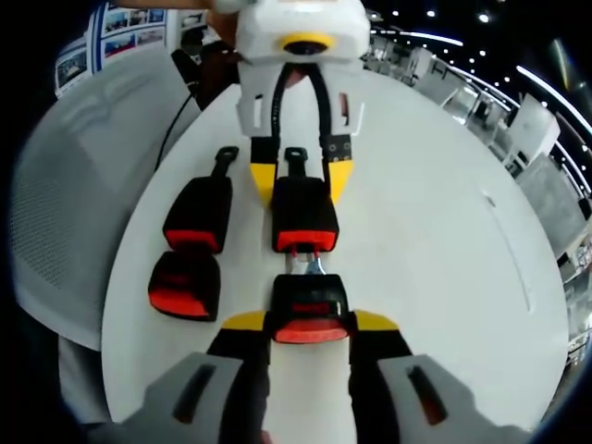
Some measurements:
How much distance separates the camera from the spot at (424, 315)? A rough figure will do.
14 centimeters
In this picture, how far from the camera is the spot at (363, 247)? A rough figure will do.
17 centimeters
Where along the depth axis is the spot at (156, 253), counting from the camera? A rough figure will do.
14 centimeters
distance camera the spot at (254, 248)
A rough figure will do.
16 centimeters
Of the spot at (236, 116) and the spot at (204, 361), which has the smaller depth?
the spot at (204, 361)
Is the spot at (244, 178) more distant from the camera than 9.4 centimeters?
yes
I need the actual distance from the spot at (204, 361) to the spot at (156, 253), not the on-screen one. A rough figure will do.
13 centimeters
